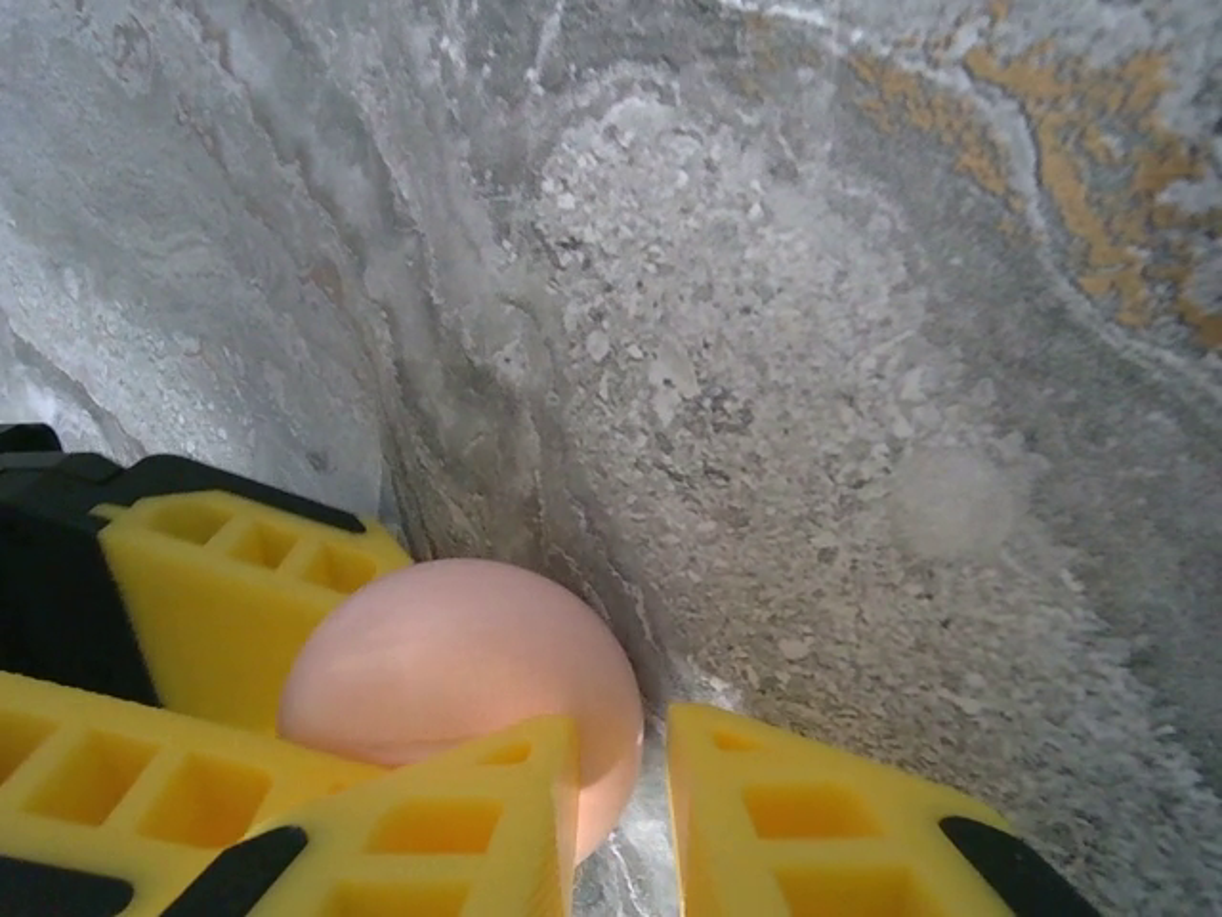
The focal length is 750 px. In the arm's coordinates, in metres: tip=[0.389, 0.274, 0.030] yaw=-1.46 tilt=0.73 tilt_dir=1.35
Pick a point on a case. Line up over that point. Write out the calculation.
Case: at (449, 669)
Where the gripper would land: (621, 741)
Error right in the image ≈ -0.015 m
Error up in the image ≈ 0.012 m
Image right, in the arm's axes = (cos(yaw), sin(yaw)) = (cos(-1.46), sin(-1.46)) = (0.111, -0.994)
Image up, in the arm's axes = (-sin(yaw), cos(yaw)) = (0.994, 0.111)
Move = error right · image right + error up · image up = -0.015 · (0.111, -0.994) + 0.012 · (0.994, 0.111) = (0.010, 0.016) m
Goal = tip + move = (0.389, 0.274) + (0.010, 0.016) = (0.399, 0.290) m
Distance to move = √(0.010² + 0.016²) = 0.019 m
Lined up before the move (within 0.02 m)? 0.019 < 0.02, so yes
